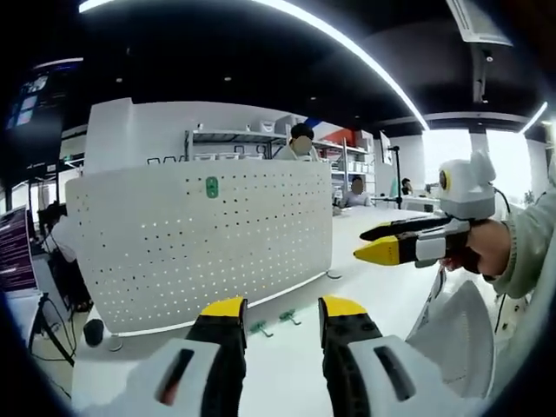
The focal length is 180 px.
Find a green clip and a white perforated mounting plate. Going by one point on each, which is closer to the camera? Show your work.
Green clip: at (211, 182), depth ≈ 35.4 cm
White perforated mounting plate: at (165, 249), depth ≈ 31.0 cm
Depths: 31.0 < 35.4
Closer: white perforated mounting plate
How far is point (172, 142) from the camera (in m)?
2.29
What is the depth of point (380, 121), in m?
3.92
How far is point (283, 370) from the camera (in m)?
0.23
